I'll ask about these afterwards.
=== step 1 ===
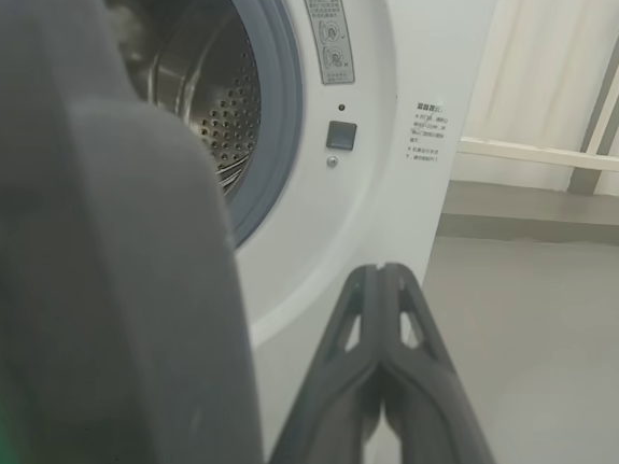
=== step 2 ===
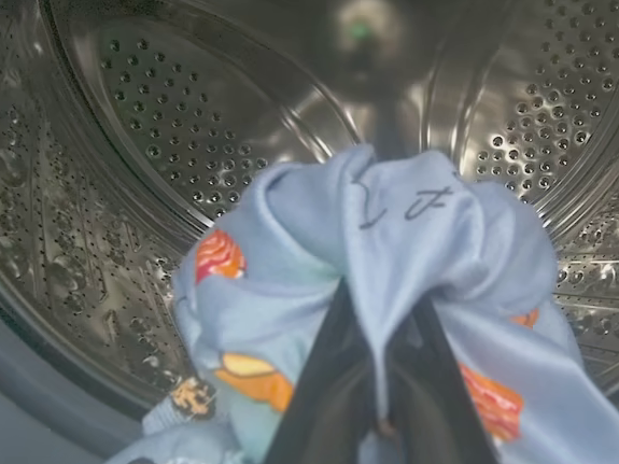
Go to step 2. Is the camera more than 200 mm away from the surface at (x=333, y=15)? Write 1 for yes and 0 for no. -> 1
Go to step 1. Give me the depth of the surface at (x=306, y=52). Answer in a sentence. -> The distance between the camera and the surface at (x=306, y=52) comes out to 382 mm.
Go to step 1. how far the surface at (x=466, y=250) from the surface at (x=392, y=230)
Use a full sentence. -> Between the surface at (x=466, y=250) and the surface at (x=392, y=230), the distance is 963 mm.
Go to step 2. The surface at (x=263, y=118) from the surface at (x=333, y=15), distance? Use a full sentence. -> A straight line from the surface at (x=263, y=118) to the surface at (x=333, y=15) would be 93 mm long.
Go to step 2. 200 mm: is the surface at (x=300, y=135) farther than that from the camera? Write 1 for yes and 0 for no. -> 1
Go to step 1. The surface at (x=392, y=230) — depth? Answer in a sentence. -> The distance between the camera and the surface at (x=392, y=230) comes out to 438 mm.
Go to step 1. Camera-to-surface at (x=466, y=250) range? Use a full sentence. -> Seen from the camera, the surface at (x=466, y=250) lies at a depth of 1337 mm.
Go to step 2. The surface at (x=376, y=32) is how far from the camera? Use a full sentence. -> The camera sees the surface at (x=376, y=32) at a depth of 388 mm.
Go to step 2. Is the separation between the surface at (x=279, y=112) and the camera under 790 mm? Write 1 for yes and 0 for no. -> 1
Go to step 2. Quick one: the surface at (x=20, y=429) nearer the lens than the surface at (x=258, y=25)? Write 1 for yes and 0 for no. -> 1
